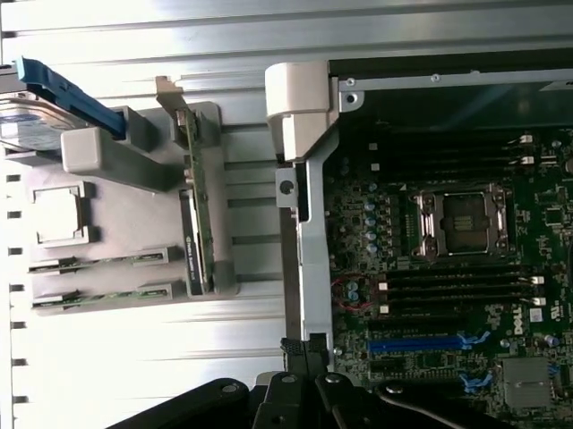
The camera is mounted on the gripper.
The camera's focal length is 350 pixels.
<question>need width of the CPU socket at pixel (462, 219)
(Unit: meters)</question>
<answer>approx. 0.085 meters</answer>
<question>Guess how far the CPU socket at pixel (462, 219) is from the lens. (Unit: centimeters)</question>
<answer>approx. 34.5 centimeters</answer>
